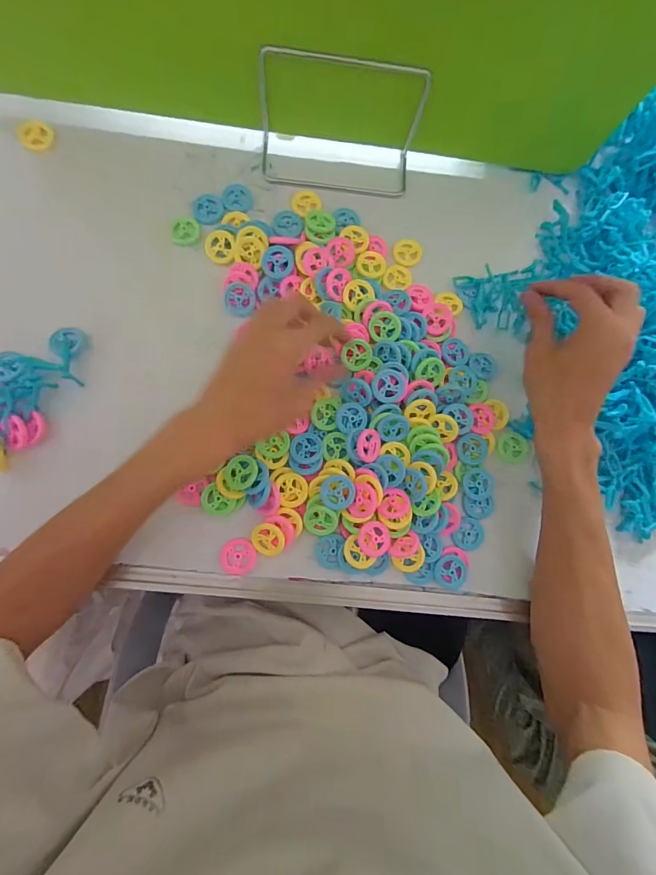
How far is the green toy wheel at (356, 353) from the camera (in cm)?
36.2
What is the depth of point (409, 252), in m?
0.391
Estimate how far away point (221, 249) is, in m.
0.366
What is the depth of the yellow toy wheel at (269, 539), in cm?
33.4
